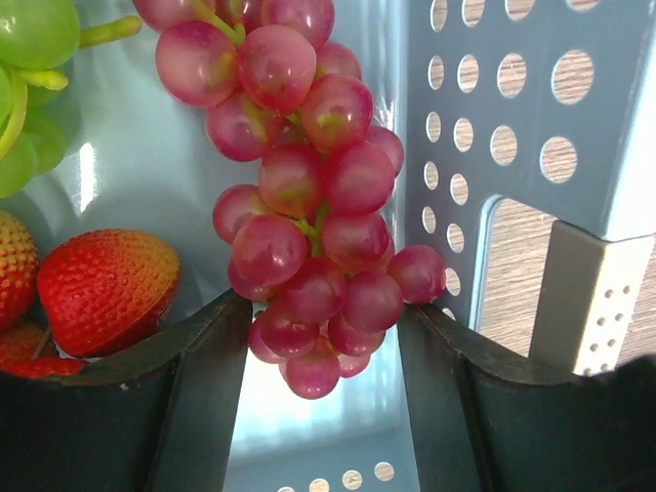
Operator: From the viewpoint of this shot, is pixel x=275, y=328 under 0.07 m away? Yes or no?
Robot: No.
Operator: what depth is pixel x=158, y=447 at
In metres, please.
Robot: 0.068 m.
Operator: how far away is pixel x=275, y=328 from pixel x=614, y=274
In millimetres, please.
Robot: 80 mm.
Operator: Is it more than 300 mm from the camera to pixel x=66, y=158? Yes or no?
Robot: No.
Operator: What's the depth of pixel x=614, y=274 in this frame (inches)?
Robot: 2.8 in.
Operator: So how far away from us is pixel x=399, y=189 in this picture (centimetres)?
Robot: 14.2 cm.
